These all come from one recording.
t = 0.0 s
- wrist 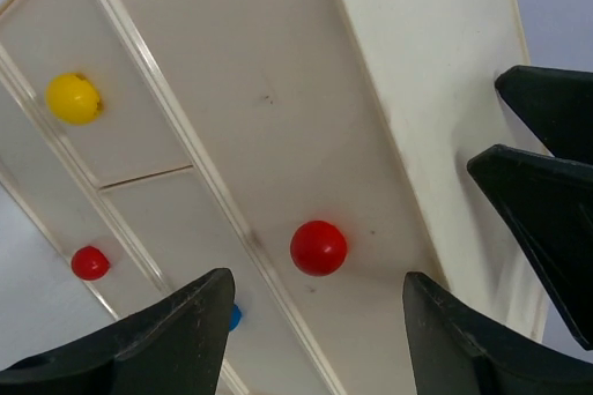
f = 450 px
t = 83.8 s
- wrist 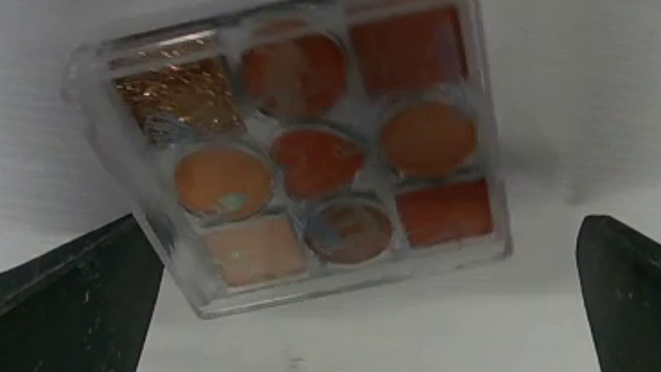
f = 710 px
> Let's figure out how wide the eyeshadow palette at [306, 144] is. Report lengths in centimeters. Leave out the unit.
6.9
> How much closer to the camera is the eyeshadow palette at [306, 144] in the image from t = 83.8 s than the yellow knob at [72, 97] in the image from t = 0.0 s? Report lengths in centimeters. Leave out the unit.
3.6
